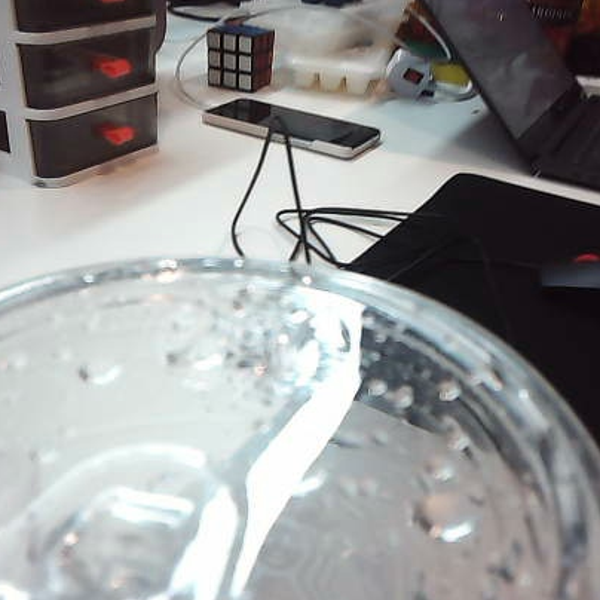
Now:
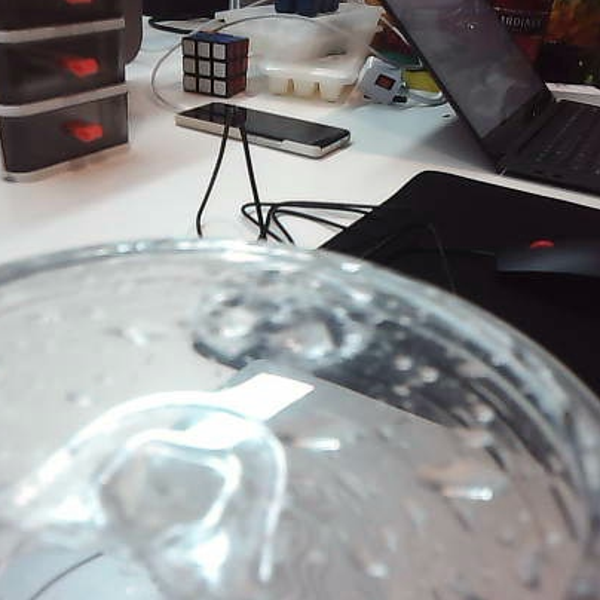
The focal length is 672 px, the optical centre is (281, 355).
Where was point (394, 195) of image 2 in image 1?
[429, 200]
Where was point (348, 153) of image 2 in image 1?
[379, 154]
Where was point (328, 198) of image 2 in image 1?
[362, 204]
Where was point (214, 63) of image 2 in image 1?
[240, 56]
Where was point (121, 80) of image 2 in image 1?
[151, 80]
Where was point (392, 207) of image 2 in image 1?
[428, 214]
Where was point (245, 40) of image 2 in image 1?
[271, 33]
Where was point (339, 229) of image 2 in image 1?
[375, 238]
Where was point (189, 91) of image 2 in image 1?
[213, 85]
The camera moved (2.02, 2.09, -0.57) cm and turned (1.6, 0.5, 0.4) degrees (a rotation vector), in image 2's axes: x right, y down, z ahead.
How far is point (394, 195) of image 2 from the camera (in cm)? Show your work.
Match in image 1: (429, 200)
Lens distortion: small
With the camera's turn undone = (429, 200) rotated by (-1.6, -0.5, -0.4) degrees = (421, 219)
Disparity in x = 421 - 394 = 27 px
Pixels from centre = 421 - 281 = 140 px
Depth = (focal length * move right - pixels from centre * move ahead) / disparity = (672 * 2.02 - 140 * (-0.57)) / 27 = (1357.44 - (-79.8)) / 27 = 1437.24 / 27 = 53.2 cm
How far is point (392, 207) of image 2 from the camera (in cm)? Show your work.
Match in image 1: (428, 214)
Lens distortion: small
With the camera's turn undone = (428, 214) rotated by (-1.6, -0.5, -0.4) degrees = (420, 233)
Disparity in x = 420 - 392 = 28 px
Pixels from centre = 420 - 281 = 139 px
Depth = (focal length * move right - pixels from centre * move ahead) / disparity = (672 * 2.02 - 139 * (-0.57)) / 28 = (1357.44 - (-79.23)) / 28 = 1436.67 / 28 = 51.3 cm
